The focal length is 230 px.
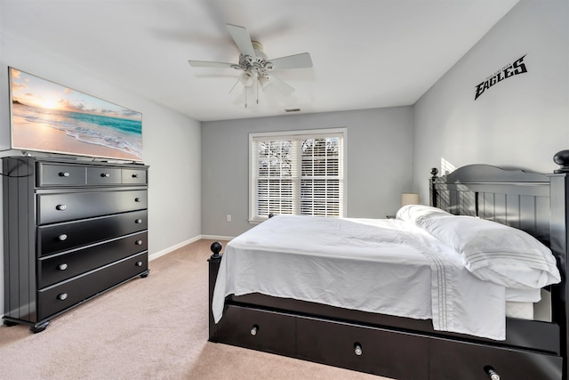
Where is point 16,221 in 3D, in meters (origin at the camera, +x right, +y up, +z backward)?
(-2.30, -0.27, -1.93)

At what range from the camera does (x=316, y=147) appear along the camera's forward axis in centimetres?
431

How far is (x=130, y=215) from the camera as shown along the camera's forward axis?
9.04 ft

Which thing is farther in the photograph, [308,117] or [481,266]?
[308,117]

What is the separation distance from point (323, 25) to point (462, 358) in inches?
96.8

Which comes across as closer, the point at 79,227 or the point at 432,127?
the point at 79,227

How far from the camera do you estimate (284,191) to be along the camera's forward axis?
14.8ft

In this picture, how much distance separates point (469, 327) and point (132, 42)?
328cm

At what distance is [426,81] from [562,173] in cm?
221

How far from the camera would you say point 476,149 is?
6.94 ft

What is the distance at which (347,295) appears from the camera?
4.62 feet

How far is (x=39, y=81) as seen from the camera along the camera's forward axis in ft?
7.05

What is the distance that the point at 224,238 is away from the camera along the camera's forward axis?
4711 millimetres

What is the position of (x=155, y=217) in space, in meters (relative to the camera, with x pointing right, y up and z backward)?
(-2.09, -0.45, -3.64)

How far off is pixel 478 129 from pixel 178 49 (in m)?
2.91

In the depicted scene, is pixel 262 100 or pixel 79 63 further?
pixel 262 100

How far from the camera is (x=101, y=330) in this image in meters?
1.88

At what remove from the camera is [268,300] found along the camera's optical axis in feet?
5.18

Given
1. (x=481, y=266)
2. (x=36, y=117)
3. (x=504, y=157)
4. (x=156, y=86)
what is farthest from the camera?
(x=156, y=86)

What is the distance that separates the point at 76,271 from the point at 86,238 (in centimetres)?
32

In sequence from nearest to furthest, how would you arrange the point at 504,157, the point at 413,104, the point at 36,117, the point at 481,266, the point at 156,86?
the point at 481,266 < the point at 504,157 < the point at 36,117 < the point at 156,86 < the point at 413,104

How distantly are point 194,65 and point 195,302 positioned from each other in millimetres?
2282

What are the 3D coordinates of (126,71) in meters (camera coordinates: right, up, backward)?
(-1.83, 1.37, -2.61)
